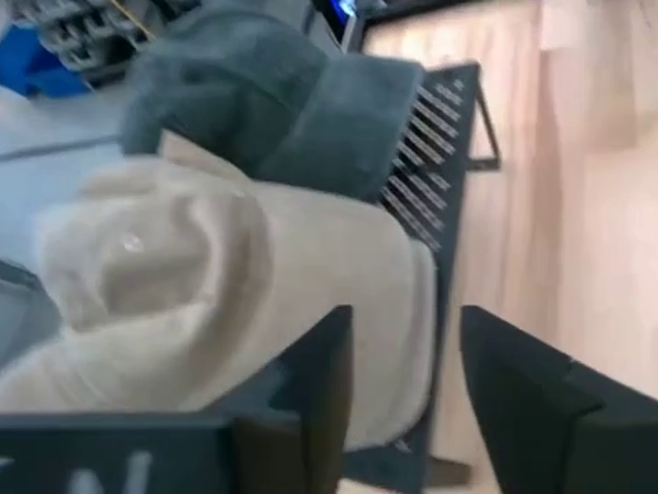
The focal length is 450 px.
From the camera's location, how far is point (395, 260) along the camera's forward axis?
22.5cm

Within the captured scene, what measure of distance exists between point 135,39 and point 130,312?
2887 millimetres

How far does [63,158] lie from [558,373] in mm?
3233

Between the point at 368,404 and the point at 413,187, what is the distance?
0.165m

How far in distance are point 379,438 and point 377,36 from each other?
590mm

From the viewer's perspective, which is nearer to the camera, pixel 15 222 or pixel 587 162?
pixel 587 162

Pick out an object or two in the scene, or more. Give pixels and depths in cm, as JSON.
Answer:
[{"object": "tan hat", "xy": [202, 295], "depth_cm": 21.7}]

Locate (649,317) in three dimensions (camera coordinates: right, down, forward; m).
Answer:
(0.253, 0.056, 0.326)

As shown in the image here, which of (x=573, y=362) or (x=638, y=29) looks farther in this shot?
(x=638, y=29)

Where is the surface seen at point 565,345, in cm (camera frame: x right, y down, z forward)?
(19.4, 8.1, 34.7)

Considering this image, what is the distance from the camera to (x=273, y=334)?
0.708ft

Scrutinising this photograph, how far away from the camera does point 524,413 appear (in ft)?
0.224

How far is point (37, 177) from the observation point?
9.324 feet

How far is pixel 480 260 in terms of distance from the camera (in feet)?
1.367

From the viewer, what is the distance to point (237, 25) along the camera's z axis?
0.329 meters

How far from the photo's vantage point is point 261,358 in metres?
0.216

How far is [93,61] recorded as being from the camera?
287.5cm
